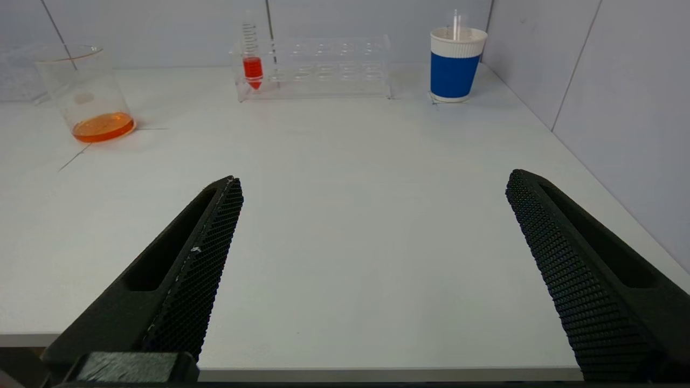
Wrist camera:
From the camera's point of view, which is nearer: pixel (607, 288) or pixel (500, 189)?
Pixel (607, 288)
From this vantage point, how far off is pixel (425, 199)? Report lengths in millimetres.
Approx. 341 mm
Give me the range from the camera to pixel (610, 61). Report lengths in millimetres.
Approx. 340 mm
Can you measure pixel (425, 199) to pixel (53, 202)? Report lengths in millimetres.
Approx. 370 mm
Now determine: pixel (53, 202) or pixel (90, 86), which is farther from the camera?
Pixel (90, 86)
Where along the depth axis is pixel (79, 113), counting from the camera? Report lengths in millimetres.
Approx. 421 mm
